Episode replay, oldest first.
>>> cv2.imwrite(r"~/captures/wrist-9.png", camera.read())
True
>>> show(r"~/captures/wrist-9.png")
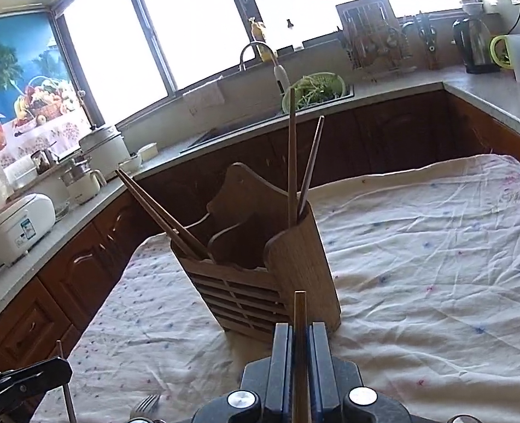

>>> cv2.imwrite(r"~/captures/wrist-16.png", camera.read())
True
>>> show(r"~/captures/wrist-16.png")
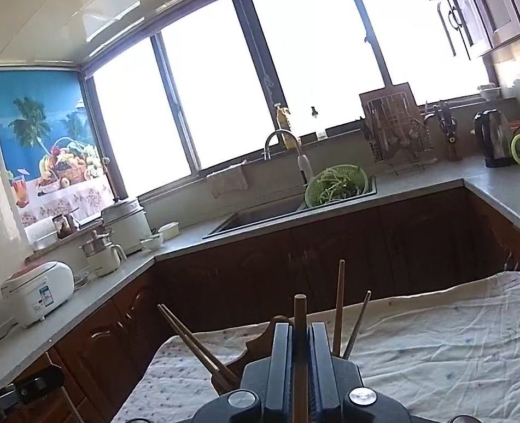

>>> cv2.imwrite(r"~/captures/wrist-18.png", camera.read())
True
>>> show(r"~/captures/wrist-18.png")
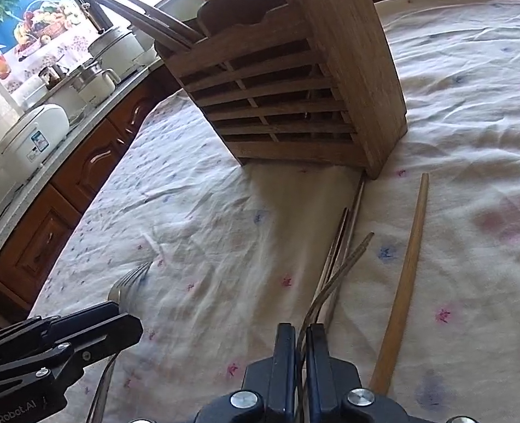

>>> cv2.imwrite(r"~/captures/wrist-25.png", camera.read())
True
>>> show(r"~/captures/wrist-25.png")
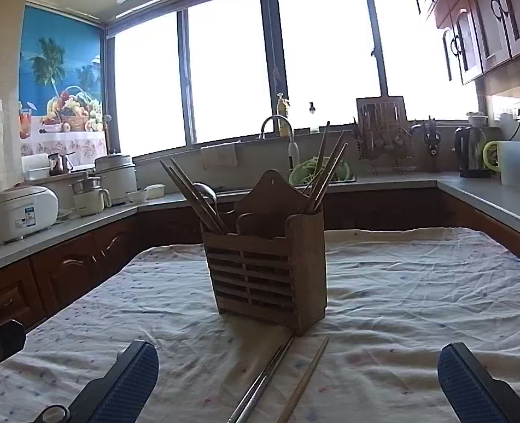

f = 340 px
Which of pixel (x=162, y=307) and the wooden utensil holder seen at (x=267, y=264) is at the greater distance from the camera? Pixel (x=162, y=307)
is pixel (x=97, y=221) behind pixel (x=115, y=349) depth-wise Yes
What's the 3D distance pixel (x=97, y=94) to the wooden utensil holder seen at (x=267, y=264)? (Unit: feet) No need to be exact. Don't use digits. Eight feet
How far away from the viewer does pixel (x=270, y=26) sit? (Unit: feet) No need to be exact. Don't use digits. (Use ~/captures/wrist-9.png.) Six feet
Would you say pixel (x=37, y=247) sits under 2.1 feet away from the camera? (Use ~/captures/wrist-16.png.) No
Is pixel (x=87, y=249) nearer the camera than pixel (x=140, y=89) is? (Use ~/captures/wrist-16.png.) Yes
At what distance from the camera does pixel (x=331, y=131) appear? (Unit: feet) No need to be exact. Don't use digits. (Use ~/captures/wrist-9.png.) Four feet
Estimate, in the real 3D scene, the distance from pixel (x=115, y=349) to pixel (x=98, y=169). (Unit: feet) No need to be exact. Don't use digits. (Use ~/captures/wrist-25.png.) Six feet
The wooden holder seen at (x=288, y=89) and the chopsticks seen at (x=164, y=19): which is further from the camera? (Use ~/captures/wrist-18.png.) The chopsticks
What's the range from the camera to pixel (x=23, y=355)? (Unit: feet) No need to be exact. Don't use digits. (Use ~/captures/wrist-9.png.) Three feet
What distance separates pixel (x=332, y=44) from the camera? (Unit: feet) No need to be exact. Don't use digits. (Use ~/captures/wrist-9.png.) Five feet
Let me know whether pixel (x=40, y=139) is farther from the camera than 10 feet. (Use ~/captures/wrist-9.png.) No
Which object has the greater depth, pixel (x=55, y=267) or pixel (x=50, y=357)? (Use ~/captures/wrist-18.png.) Pixel (x=55, y=267)
